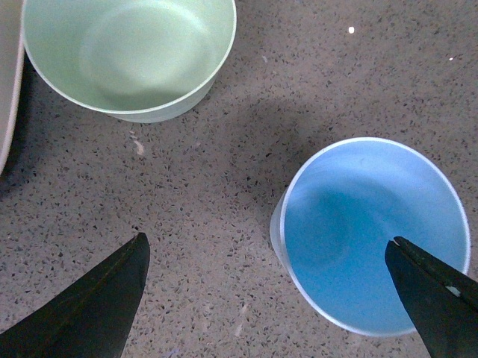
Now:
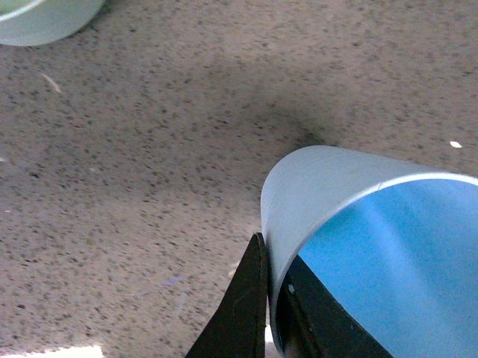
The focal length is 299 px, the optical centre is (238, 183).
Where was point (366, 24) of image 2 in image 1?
[410, 116]
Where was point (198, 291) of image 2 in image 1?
[273, 343]
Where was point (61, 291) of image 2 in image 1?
[148, 337]
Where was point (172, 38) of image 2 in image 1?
[256, 121]
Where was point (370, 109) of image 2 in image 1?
hidden
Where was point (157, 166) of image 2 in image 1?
[241, 225]
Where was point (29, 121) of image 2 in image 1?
[136, 181]
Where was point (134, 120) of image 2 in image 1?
[223, 185]
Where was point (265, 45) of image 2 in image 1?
[330, 129]
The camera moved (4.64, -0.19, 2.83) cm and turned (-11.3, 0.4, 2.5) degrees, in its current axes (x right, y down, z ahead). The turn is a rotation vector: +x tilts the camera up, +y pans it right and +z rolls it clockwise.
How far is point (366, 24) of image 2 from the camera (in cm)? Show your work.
Same point in image 1: (410, 116)
Lens distortion: small
With the camera's turn undone = (410, 116) rotated by (11.3, -0.4, -2.5) degrees = (415, 43)
Disparity in x = 415 − 366 = 49 px
Pixels from centre = 415 − 238 = 177 px
Depth = (focal length × move right − pixels from centre × move ahead) ÷ disparity = (299 × 4.64 − 177 × 2.83) ÷ 49 = (1387.36 − 500.91) ÷ 49 = 886.45 ÷ 49 = 18.1 cm
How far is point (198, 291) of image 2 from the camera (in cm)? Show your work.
Same point in image 1: (273, 343)
Lens distortion: small
With the camera's turn undone = (273, 343) rotated by (11.3, -0.4, -2.5) degrees = (273, 272)
Disparity in x = 273 − 198 = 75 px
Pixels from centre = 273 − 238 = 35 px
Depth = (focal length × move right − pixels from centre × move ahead) ÷ disparity = (299 × 4.64 − 35 × 2.83) ÷ 75 = (1387.36 − 99.05) ÷ 75 = 1288.31 ÷ 75 = 17.2 cm
